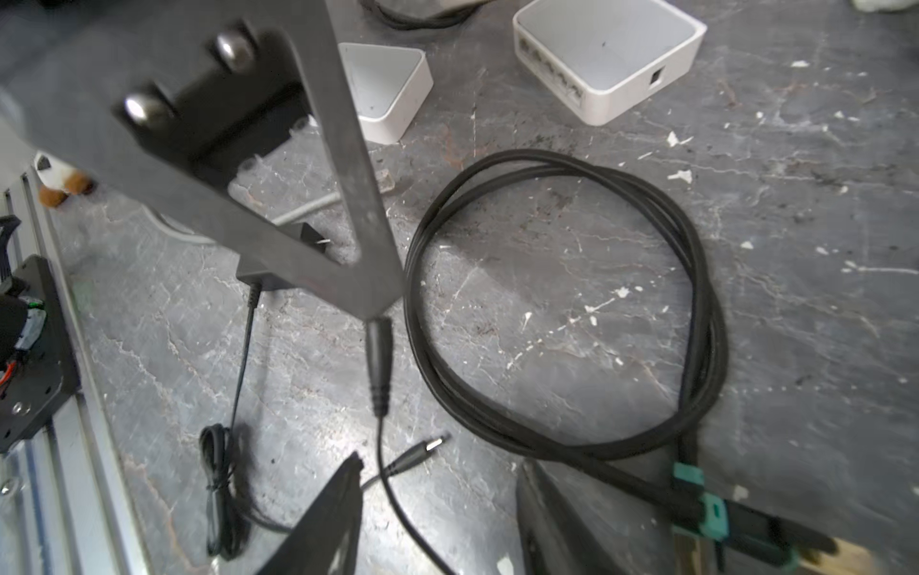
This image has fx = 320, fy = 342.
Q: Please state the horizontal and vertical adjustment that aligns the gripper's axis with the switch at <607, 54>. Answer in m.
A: Right 0.102 metres, up 0.118 metres.
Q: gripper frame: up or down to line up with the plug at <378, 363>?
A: Up.
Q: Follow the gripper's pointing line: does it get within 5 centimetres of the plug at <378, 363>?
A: yes
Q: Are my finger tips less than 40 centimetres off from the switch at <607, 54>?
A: yes
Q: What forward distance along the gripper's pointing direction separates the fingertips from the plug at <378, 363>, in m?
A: Approx. 0.012 metres.
